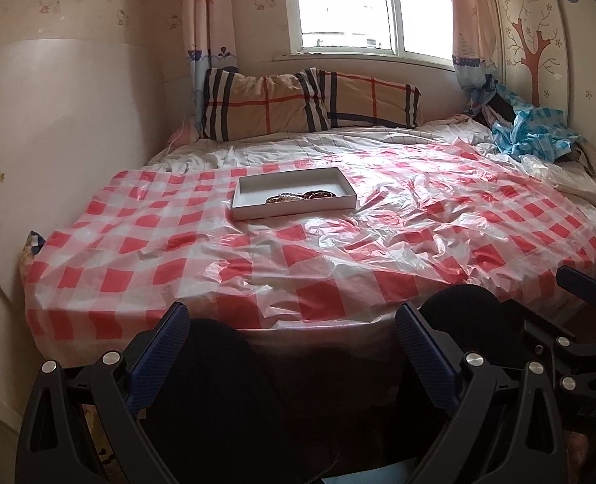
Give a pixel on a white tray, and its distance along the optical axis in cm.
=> (250,210), 56.9 centimetres
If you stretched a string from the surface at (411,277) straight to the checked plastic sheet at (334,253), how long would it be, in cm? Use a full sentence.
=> The surface at (411,277) and the checked plastic sheet at (334,253) are 13.6 centimetres apart.
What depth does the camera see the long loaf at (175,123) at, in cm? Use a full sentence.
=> There isn't a long loaf in this view.
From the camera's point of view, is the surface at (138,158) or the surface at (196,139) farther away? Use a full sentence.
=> Of the pair the surface at (196,139) and the surface at (138,158), the one farther out is the surface at (196,139).
